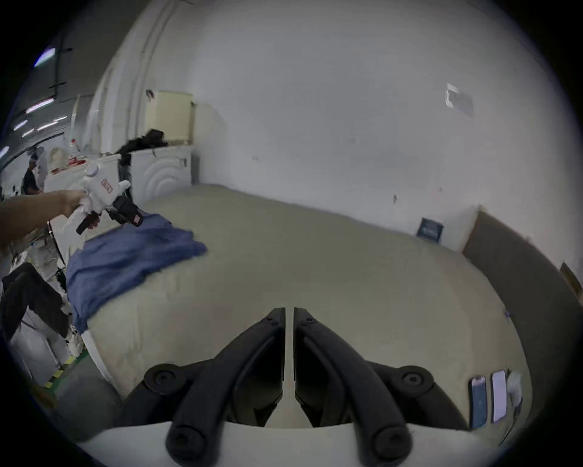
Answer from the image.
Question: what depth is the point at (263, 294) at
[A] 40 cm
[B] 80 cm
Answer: [A]

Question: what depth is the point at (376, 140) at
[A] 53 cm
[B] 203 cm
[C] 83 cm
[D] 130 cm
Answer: [C]

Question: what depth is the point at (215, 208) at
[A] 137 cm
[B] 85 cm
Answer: [B]

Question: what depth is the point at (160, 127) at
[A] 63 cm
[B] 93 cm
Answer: [B]

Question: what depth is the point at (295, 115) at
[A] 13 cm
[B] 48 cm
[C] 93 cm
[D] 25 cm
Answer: [C]

